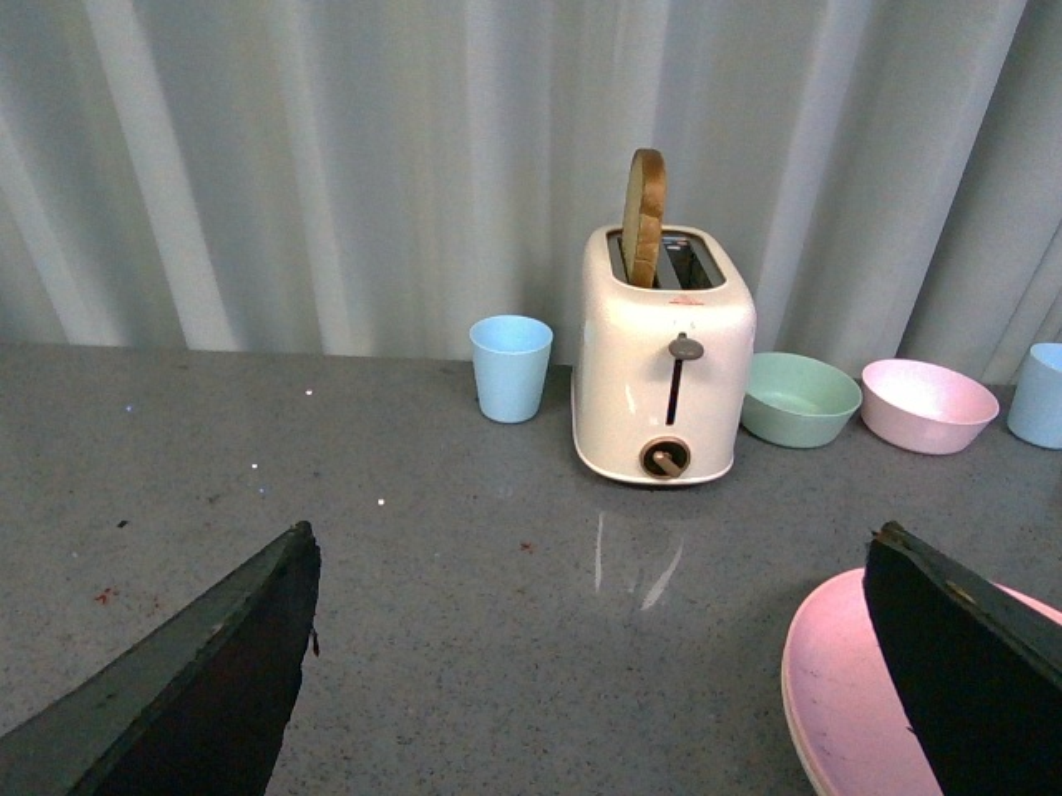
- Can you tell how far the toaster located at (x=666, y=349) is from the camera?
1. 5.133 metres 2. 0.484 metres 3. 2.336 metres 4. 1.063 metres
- 2
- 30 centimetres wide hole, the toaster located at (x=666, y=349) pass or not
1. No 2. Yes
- 2
